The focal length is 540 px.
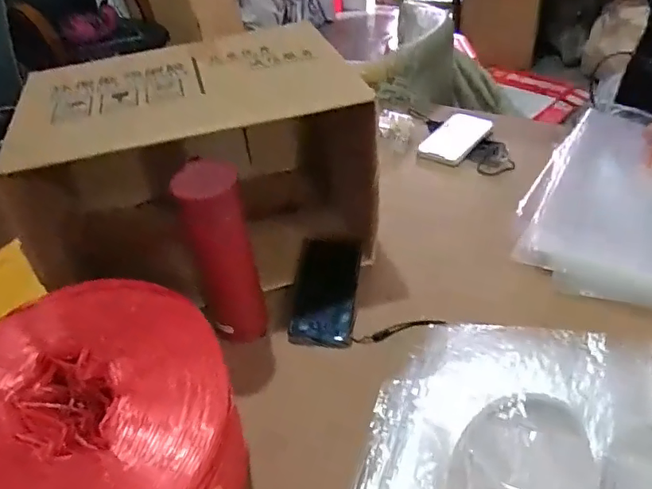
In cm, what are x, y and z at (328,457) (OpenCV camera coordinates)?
(0.3, 20.7, 52.5)

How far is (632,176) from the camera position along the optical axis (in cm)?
85.8

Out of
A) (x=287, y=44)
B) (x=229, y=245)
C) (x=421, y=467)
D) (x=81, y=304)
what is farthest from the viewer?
(x=287, y=44)

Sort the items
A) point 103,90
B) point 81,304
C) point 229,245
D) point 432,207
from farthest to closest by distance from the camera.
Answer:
point 432,207
point 103,90
point 229,245
point 81,304

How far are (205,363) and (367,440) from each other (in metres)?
0.180

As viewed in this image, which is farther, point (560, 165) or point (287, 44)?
point (560, 165)

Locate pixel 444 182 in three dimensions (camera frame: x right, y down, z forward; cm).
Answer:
(20.0, -10.4, 91.3)

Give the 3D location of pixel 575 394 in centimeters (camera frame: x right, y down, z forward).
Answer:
(23.6, 14.2, 51.4)

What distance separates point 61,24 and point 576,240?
8.192 ft

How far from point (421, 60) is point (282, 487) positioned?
0.964 metres

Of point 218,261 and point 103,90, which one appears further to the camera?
point 103,90

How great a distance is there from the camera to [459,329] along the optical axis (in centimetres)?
59.9

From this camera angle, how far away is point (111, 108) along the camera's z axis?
24.93 inches

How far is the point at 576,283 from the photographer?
2.254ft

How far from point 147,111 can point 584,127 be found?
2.383ft

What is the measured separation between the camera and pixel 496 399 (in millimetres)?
514

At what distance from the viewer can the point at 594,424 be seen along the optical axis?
496mm

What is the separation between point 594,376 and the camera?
52.5cm

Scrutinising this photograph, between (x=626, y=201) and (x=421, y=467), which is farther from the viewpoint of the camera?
(x=626, y=201)

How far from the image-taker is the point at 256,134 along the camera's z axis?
90.5cm

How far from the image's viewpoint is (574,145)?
2.990 ft

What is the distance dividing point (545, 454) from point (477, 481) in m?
0.058

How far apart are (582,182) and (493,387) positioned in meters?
0.459
